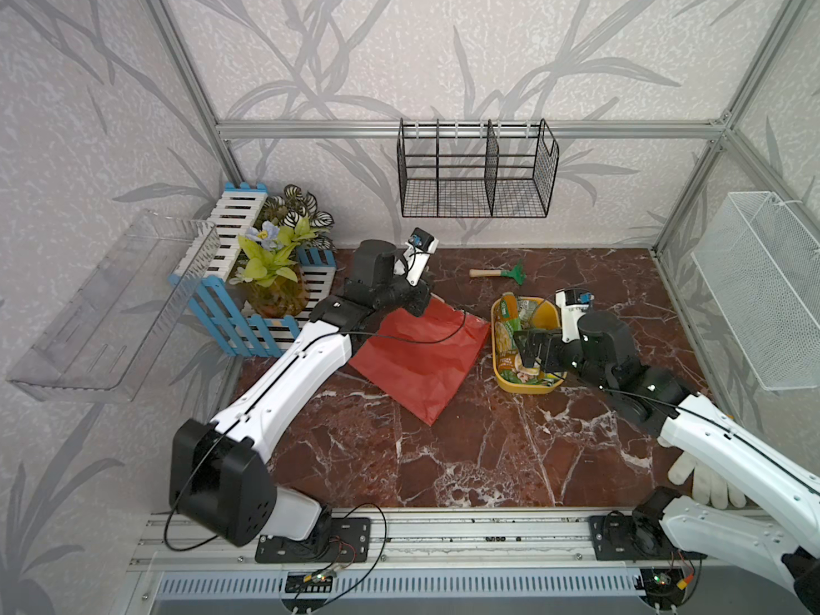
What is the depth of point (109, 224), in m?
0.689
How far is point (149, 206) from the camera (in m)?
0.780
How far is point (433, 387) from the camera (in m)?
0.909
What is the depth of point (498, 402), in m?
0.927
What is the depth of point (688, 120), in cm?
97.2
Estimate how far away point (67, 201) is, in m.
0.617
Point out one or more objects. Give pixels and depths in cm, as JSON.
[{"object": "clear acrylic shelf", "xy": [98, 348], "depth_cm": 65.2}, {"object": "black wire basket", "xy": [446, 168], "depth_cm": 106.2}, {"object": "white wire basket", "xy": [805, 327], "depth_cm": 63.0}]
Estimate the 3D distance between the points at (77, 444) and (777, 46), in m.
1.445
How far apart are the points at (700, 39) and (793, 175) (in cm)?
33.3
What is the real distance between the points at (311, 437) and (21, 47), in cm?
77.6
